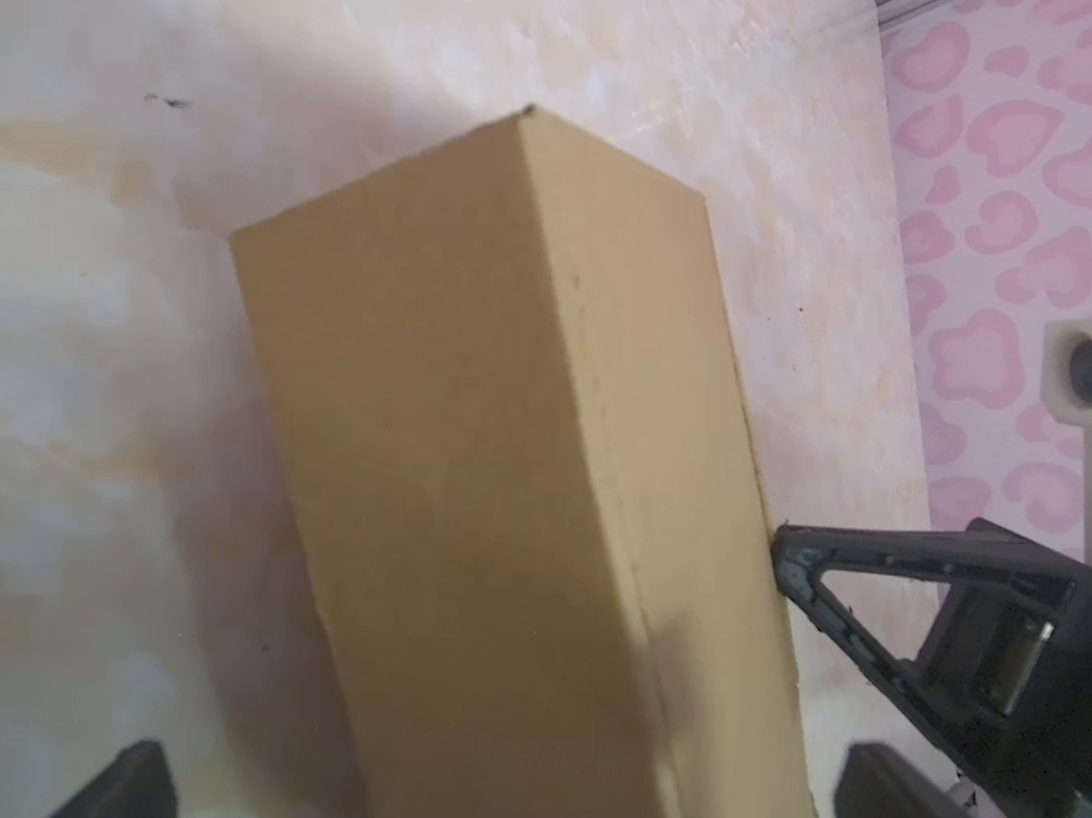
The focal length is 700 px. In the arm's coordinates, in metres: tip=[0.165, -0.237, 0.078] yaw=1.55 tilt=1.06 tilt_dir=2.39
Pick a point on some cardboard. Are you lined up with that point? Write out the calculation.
Cardboard: pixel (489, 326)
Going straight down, the gripper lands at: (235, 711)
Gap right in the image ≈ -0.016 m (measured in the arm's xy plane; from this camera angle, the point appears right of the landing spot)
Gap up in the image ≈ 0.054 m
Image right, in the arm's axes = (cos(yaw), sin(yaw)) = (cos(1.55), sin(1.55)) = (0.021, 1.000)
Image up, in the arm's axes = (-sin(yaw), cos(yaw)) = (-1.000, 0.021)
Move = gap right × image right + gap up × image up = -0.016 × (0.021, 1.000) + 0.054 × (-1.000, 0.021) = (-0.054, -0.015) m
Goal = tip + move = (0.165, -0.237) + (-0.054, -0.015) = (0.111, -0.252) m
Length of the move = √((-0.054)² + (-0.015)²) = 0.056 m
Lined up (within 0.02 m)? 0.056 ≥ 0.02, so no
